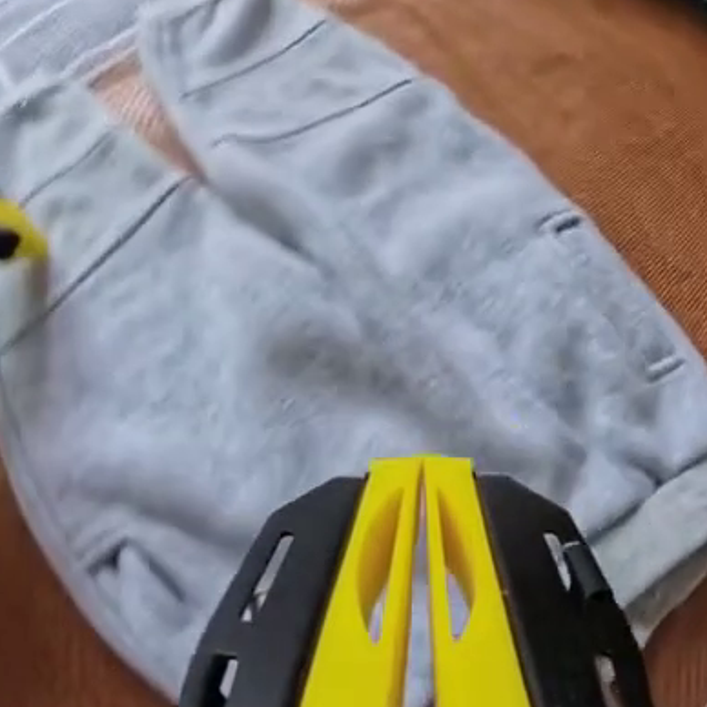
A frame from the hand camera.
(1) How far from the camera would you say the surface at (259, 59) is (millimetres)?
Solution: 401 mm
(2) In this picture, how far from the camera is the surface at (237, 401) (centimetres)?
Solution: 25.7 cm
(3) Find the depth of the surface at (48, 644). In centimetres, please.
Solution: 21.4 cm
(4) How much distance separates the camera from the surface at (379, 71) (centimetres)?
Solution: 38.1 cm
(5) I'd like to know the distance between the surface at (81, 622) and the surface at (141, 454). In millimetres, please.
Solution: 93 mm
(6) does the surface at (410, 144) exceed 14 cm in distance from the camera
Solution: Yes
